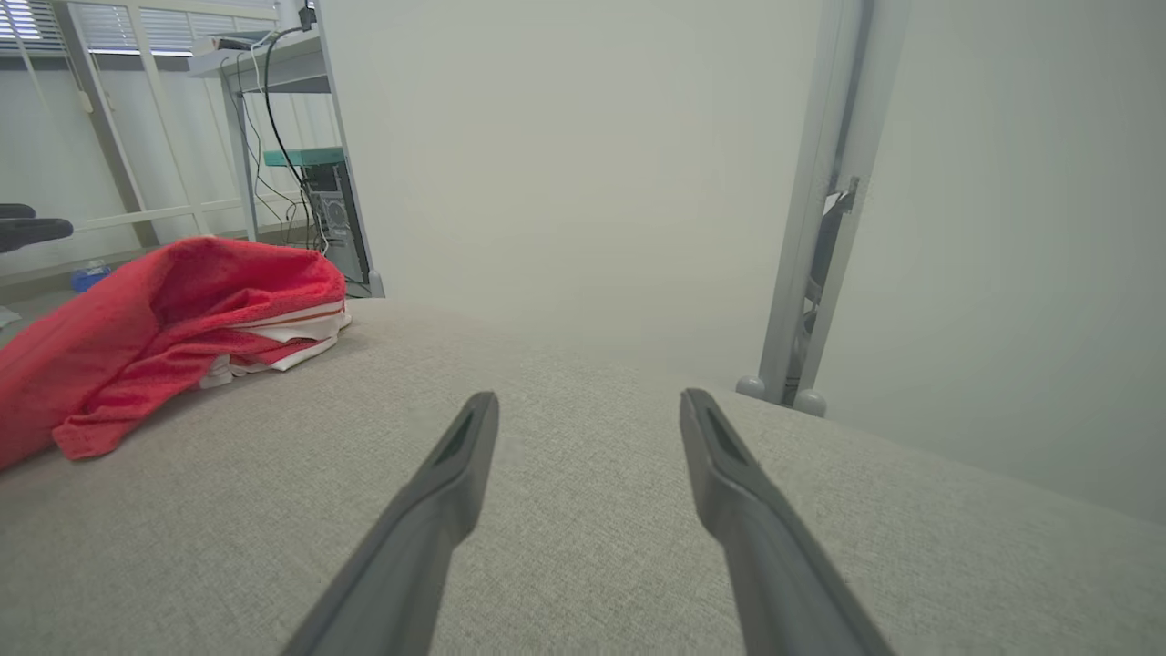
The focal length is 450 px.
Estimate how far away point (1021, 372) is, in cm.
43.5
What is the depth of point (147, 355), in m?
0.299
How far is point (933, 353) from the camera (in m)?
0.480
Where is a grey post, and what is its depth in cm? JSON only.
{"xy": [798, 229], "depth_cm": 51.4}
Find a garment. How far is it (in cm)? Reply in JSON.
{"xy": [165, 320], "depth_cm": 31.0}
